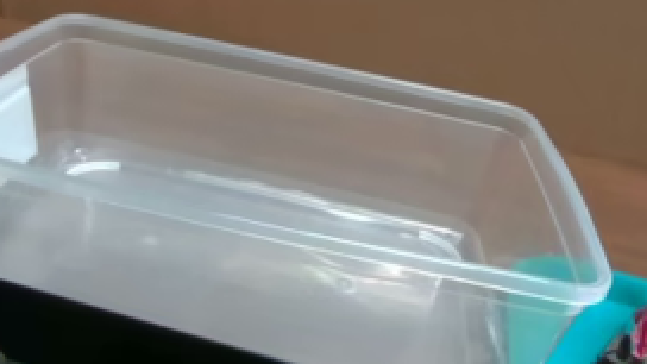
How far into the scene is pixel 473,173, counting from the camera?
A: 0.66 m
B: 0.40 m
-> B
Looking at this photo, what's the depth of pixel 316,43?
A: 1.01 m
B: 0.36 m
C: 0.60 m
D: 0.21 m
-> C
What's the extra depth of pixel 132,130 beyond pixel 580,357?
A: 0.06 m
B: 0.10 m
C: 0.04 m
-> A
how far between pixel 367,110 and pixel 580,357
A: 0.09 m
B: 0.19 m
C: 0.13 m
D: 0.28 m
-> B
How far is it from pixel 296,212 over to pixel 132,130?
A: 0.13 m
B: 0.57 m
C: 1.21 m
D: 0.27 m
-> A
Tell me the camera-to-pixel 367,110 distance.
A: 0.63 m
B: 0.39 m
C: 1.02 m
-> B
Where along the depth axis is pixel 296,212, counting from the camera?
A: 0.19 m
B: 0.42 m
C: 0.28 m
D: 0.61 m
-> B
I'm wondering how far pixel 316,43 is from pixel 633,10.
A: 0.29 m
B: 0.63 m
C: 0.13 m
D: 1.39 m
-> A
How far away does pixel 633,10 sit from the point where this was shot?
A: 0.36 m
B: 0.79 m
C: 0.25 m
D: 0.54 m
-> D
